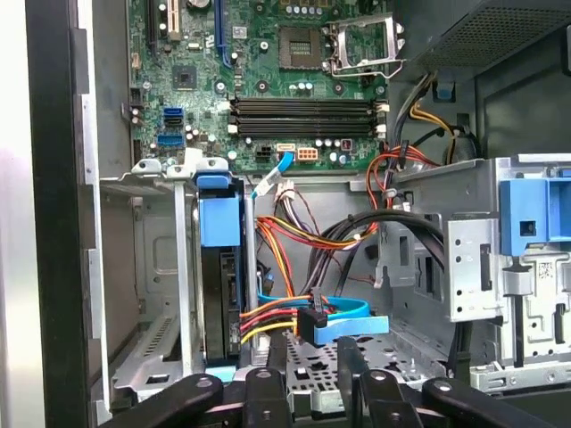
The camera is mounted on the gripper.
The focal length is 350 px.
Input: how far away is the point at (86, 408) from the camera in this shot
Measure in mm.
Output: about 170 mm
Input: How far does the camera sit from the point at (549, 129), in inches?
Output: about 12 in
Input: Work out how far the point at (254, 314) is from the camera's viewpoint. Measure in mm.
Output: about 201 mm
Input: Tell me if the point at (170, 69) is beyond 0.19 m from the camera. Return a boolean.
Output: true
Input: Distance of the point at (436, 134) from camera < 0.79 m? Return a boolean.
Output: true
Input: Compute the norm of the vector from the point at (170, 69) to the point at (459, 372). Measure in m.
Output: about 0.34 m
